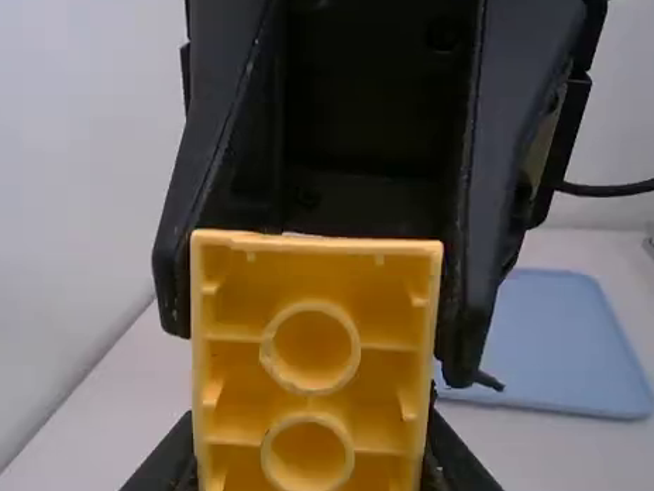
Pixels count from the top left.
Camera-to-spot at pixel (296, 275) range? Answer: I'd estimate 73 millimeters.
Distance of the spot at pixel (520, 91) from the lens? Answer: Looks like 95 millimeters.
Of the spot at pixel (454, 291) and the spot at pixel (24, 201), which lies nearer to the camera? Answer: That's the spot at pixel (454, 291).
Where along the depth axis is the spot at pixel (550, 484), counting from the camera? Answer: Depth: 460 millimeters.
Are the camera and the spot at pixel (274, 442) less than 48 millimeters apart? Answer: no
